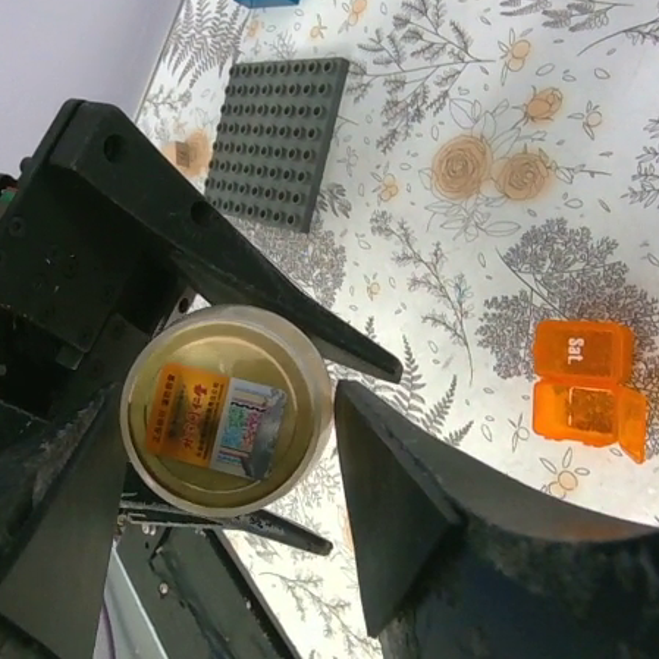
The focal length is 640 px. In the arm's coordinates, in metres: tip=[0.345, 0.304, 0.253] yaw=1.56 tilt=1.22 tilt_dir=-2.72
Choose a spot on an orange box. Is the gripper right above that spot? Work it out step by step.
Orange box: pixel (584, 350)
Going straight down, the gripper lands at: (231, 391)
Offset right in the picture ~ -0.006 m (measured parallel to the ground, though from here the point appears right of the landing spot)
Offset up in the picture ~ 0.023 m
Picture right, in the arm's axes = (cos(yaw), sin(yaw)) = (cos(1.56), sin(1.56)) = (0.011, 1.000)
Picture up, in the arm's axes = (-sin(yaw), cos(yaw)) = (-1.000, 0.011)
Move = offset right * picture right + offset up * picture up = -0.006 * (0.011, 1.000) + 0.023 * (-1.000, 0.011) = (-0.023, -0.006) m
Target = tip + move = (0.345, 0.304) + (-0.023, -0.006) = (0.322, 0.298) m
Length of the move = sqrt((-0.023)**2 + (-0.006)**2) = 0.024 m
Lined up (within 0.02 m)? 0.024 >= 0.02, so no
